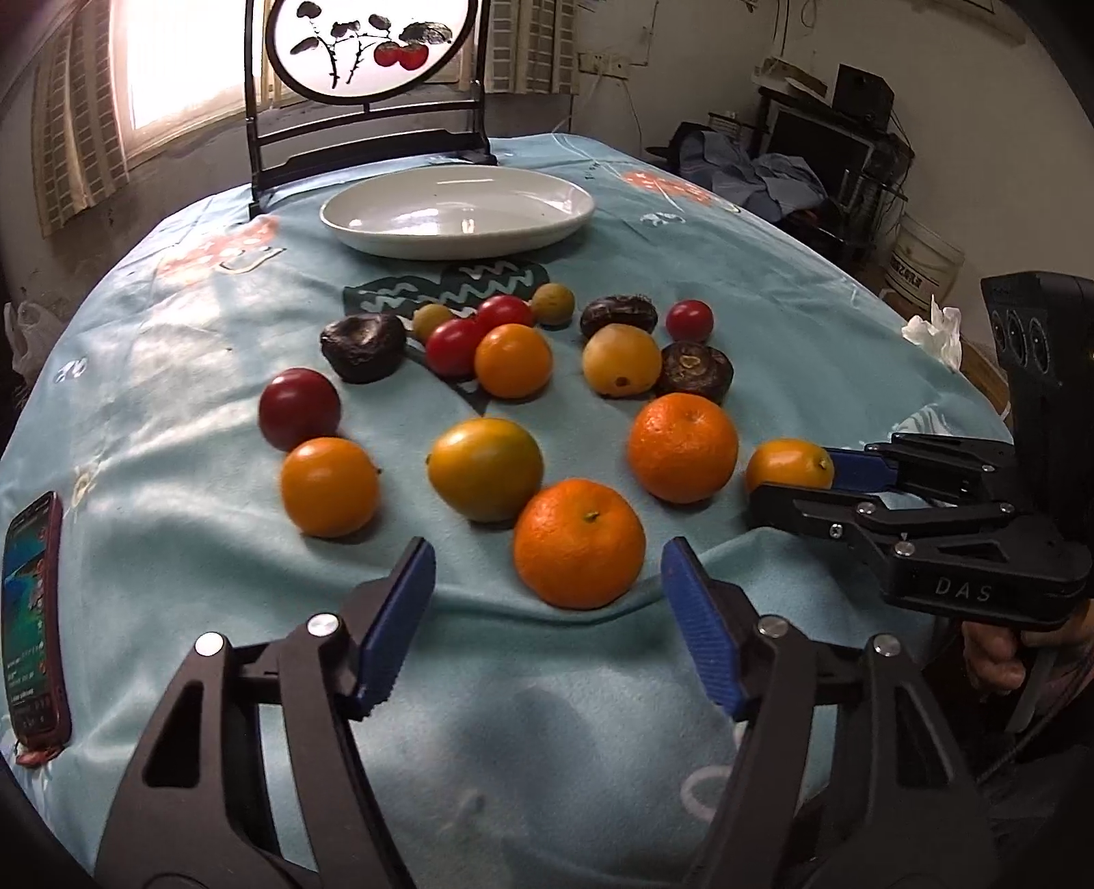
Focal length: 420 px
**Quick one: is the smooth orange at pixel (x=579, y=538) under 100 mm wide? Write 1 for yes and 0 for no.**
1

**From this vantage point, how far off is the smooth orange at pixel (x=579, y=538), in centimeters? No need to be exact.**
12 cm

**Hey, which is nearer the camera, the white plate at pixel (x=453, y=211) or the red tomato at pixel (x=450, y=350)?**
the red tomato

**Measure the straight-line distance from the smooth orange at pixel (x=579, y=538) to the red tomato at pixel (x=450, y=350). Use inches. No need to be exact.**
5 in

